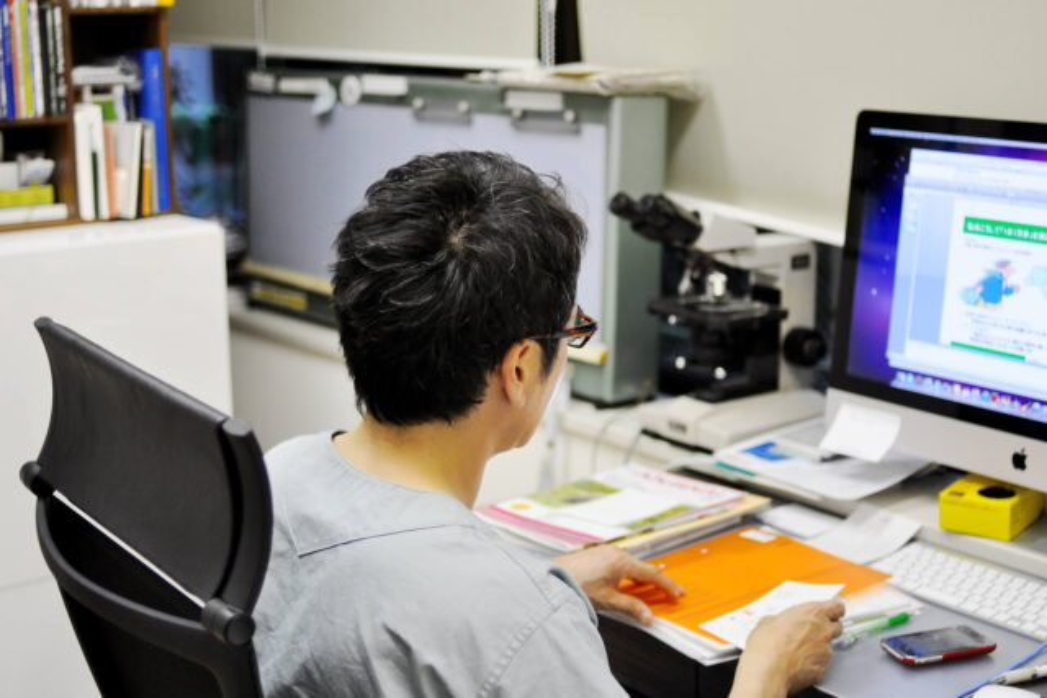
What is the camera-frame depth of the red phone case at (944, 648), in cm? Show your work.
Edges: (887, 654), (988, 638)
Actual size across the view ≈ 11.9 cm
Size in pixels = √((988 - 887)² + (654 - 638)²) = 102 px
Focal length ≈ 1250 px
Depth = focal length × actual size / size in pixels = 1250 × 11.9 / 102 = 145.8 cm
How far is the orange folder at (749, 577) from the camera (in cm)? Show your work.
Edges: (623, 590), (887, 577)
Actual size across the view ≈ 35.4 cm
Size in pixels = √((887 - 623)² + (590 - 577)²) = 264 px
Depth = focal length × actual size / size in pixels = 1250 × 35.4 / 264 = 167.6 cm
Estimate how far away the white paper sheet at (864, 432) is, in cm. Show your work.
Edges: (829, 425), (895, 442)
Actual size across the view ≈ 10.3 cm
Size in pixels = √((895 - 829)² + (442 - 425)²) = 68 px
Depth = focal length × actual size / size in pixels = 1250 × 10.3 / 68 = 189.3 cm
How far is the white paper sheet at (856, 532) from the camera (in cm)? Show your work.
Edges: (806, 541), (921, 524)
Actual size across the view ≈ 16.5 cm
Size in pixels = √((921 - 806)² + (541 - 524)²) = 116 px
Depth = focal length × actual size / size in pixels = 1250 × 16.5 / 116 = 177.8 cm
